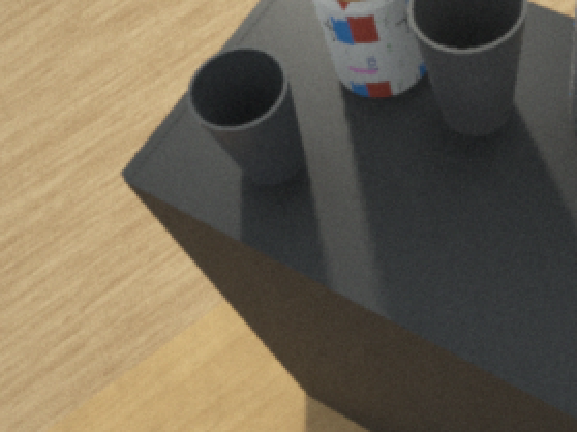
* **the point at (503, 137) to the cup at (243, 100) dist (cm):** 20.8
* **camera depth of the cup at (243, 100) (cm):** 66.7
* **the point at (193, 366) or the point at (503, 137) farther away:** point at (193, 366)
* **the point at (453, 313) camera range (cm):** 57.9
* **farther target (the point at (371, 145), the point at (412, 19)):** point at (371, 145)
* **the point at (573, 201) camera range (cm):** 59.7
